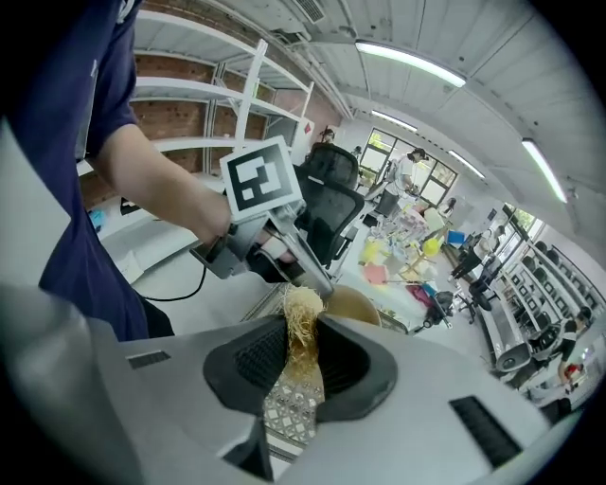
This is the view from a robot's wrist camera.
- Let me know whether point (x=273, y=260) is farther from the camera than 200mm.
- No.
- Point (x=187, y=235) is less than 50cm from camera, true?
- No.
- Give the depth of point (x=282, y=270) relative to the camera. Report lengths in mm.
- About 148mm.
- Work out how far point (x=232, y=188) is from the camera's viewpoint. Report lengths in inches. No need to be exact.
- About 5in.
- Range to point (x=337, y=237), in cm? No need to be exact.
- About 91cm.
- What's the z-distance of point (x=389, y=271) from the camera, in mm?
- About 592mm.
